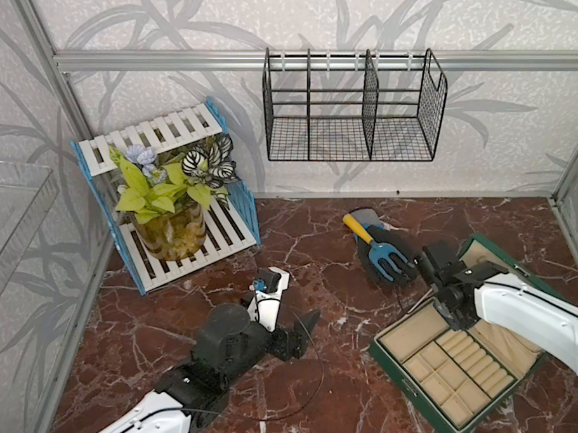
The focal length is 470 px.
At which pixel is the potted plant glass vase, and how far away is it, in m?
(167, 197), 0.881 m
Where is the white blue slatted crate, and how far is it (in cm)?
(231, 226), 114.3 cm
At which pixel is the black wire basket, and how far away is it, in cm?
(318, 106), 107.8 cm
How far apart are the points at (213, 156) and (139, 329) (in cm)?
39.9
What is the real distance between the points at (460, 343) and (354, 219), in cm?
40.2
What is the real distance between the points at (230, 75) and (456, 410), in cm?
81.2
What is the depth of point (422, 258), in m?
0.774
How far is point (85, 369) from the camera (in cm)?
92.8
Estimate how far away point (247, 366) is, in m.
0.676
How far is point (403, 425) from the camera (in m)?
0.863
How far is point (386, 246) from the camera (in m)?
1.102
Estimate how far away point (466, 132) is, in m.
1.137
